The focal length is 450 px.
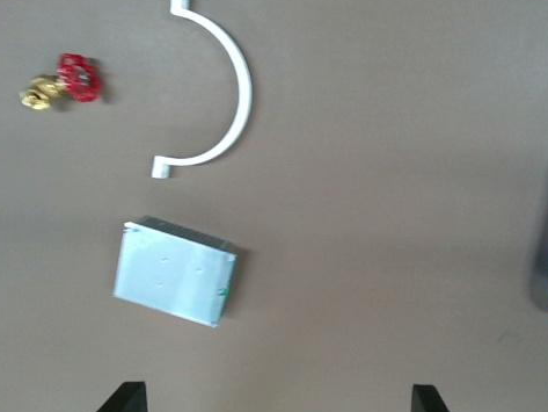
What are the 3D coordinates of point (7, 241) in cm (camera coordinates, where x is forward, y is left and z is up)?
(59.5, 33.9, -4.7)

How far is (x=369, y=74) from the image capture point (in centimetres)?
48.7

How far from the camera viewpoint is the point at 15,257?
59.9 cm

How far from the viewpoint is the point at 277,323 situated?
1.874 ft

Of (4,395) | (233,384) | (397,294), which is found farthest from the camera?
(4,395)

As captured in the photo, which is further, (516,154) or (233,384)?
(233,384)

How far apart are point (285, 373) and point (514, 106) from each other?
42.8 centimetres

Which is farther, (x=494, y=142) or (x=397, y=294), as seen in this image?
(x=397, y=294)

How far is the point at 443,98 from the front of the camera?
482mm

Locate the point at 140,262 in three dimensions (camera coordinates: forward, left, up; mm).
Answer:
(535, 155, -67)

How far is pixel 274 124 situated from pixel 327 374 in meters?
0.33

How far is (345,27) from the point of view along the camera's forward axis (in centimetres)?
48.0

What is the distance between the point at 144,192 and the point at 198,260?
10.9cm

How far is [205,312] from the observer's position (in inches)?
21.17

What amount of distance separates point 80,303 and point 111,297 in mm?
45

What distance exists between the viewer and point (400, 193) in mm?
512

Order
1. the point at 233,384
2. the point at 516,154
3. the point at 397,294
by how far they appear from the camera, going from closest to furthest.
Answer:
the point at 516,154 < the point at 397,294 < the point at 233,384

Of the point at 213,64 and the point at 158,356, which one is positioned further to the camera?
the point at 158,356

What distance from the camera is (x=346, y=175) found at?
0.52m

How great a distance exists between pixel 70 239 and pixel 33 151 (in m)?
0.11

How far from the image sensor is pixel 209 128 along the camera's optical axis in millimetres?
525

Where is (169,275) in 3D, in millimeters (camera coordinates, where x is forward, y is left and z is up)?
(534, 122, -82)

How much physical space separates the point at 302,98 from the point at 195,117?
0.12 meters
